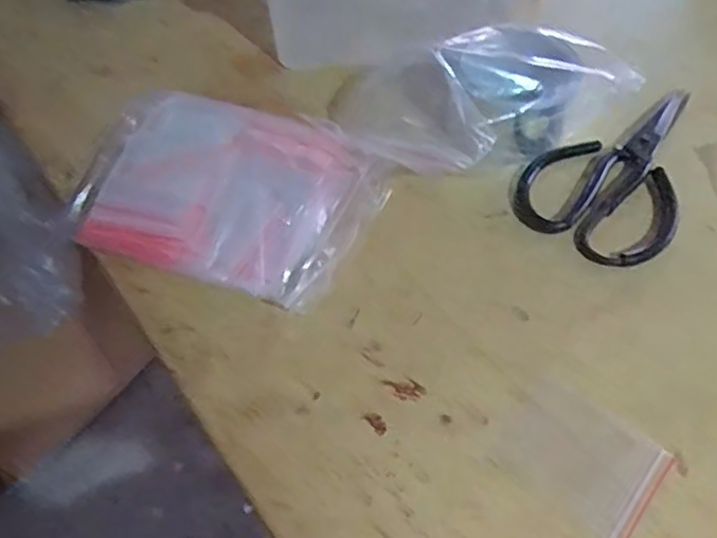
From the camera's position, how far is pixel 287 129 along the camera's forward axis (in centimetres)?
44.7

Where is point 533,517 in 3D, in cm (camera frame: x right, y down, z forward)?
(8.7, 12.4, 33.7)

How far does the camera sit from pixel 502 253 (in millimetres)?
434

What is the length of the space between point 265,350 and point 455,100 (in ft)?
0.646

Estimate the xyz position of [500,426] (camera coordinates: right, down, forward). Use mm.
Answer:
(77, 85, 367)

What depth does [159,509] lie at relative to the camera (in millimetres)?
1101

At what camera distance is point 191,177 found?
0.443 metres

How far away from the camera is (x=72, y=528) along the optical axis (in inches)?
41.74

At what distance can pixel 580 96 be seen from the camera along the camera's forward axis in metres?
0.476

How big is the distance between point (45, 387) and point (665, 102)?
85.7cm

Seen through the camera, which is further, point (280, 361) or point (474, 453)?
point (280, 361)

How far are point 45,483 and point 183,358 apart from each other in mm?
804

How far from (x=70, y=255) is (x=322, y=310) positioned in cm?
52.5

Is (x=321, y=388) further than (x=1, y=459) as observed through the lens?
No

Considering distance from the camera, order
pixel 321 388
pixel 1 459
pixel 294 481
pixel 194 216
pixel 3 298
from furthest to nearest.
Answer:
1. pixel 1 459
2. pixel 3 298
3. pixel 194 216
4. pixel 321 388
5. pixel 294 481

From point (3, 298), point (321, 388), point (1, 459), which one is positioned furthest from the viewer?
point (1, 459)

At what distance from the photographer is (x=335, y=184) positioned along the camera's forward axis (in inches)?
16.19

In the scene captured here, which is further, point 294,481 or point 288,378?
point 288,378

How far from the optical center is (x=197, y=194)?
442 mm

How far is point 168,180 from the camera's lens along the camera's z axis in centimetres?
44.4

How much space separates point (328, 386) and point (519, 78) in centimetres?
24.4

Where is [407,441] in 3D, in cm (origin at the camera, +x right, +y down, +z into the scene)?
(2.6, 9.3, 36.7)

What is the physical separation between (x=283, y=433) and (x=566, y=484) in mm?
153
